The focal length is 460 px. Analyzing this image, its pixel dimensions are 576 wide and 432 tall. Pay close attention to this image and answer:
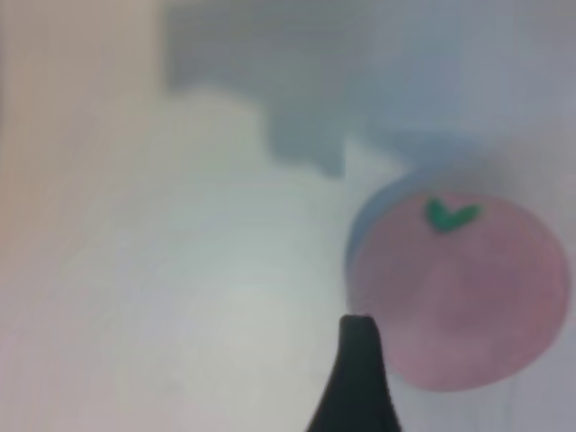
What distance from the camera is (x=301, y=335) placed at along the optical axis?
0.218m

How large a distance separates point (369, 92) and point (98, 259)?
0.144 meters

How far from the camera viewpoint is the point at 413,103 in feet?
0.681

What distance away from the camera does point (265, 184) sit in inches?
8.27

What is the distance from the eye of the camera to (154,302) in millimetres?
215

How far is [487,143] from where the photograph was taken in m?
0.210

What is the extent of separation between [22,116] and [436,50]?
0.183 meters

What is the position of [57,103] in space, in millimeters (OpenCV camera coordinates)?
(-102, -45, 204)

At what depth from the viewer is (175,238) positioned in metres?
0.212

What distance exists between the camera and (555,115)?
0.673ft

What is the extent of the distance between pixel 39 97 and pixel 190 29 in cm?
7.3

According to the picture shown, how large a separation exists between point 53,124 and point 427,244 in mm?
175

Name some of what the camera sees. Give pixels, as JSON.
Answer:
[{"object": "peach", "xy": [459, 288]}]

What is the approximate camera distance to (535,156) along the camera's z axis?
21.2cm

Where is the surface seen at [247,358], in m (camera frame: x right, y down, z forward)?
(-0.020, 0.072, 0.219)
